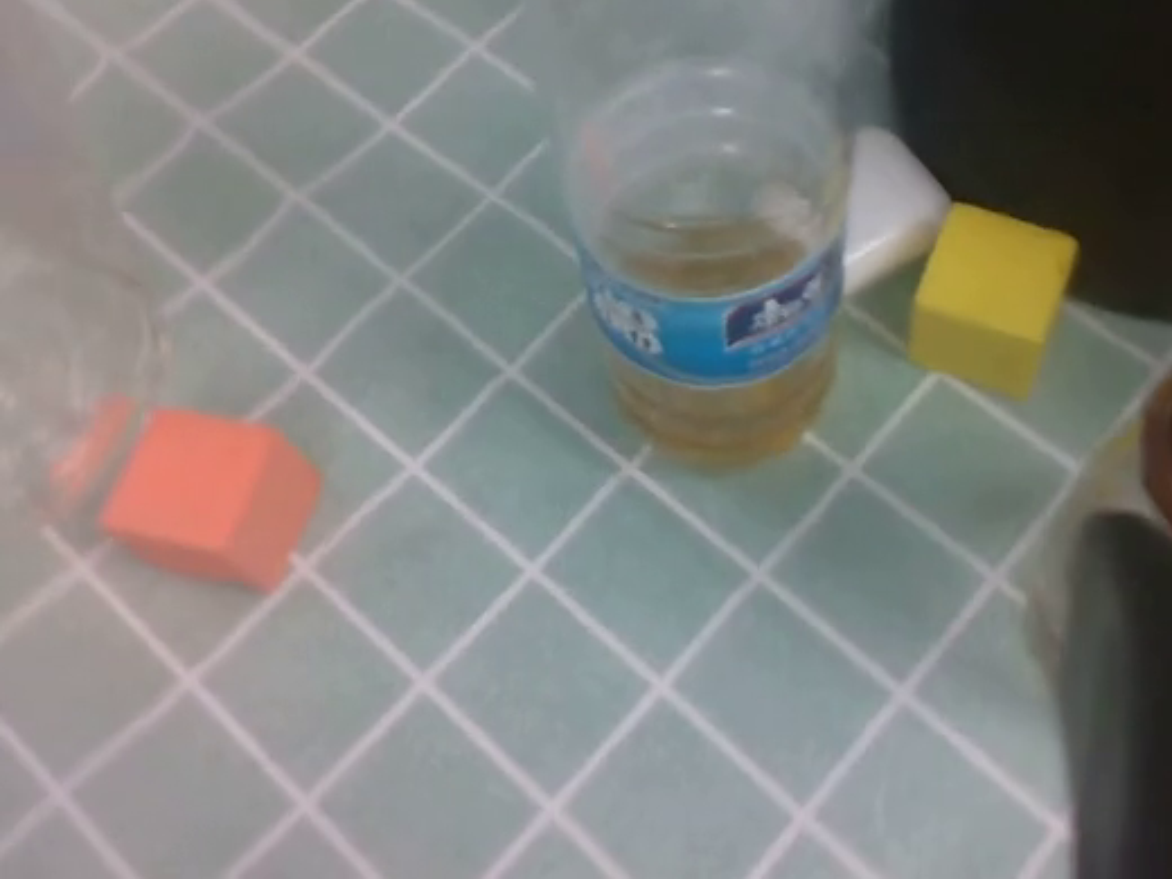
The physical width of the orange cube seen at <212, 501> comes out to 4.9cm.
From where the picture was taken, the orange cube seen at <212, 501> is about 36.1cm away.
